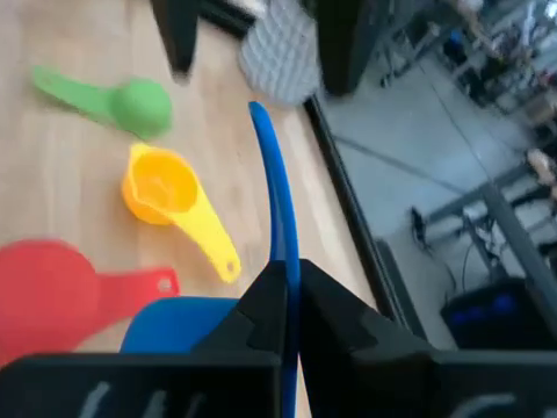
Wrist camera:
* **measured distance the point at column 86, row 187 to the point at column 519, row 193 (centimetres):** 289
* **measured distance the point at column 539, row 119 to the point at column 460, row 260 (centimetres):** 310
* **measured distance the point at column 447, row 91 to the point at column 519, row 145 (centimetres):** 114
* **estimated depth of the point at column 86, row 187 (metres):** 0.30
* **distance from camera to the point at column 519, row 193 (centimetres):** 260
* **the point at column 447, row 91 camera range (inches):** 199
